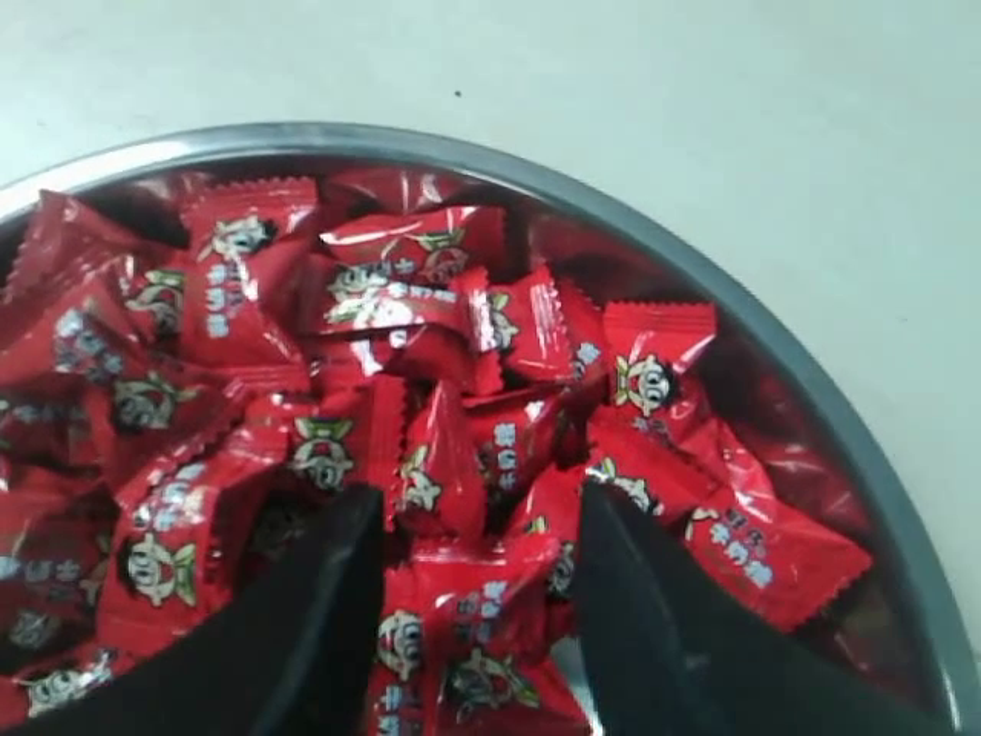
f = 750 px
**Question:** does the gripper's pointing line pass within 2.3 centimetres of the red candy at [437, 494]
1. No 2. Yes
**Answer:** 2

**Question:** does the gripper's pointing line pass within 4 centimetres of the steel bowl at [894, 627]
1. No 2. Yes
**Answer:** 1

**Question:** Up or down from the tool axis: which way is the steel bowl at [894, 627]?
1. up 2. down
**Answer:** 2

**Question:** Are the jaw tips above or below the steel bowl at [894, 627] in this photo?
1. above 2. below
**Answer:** 1

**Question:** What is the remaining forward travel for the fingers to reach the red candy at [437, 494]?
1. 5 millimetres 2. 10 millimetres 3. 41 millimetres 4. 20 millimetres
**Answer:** 4

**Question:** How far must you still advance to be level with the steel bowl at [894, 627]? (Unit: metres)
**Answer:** 0.011 metres

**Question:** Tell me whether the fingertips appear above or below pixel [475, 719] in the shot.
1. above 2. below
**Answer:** 1

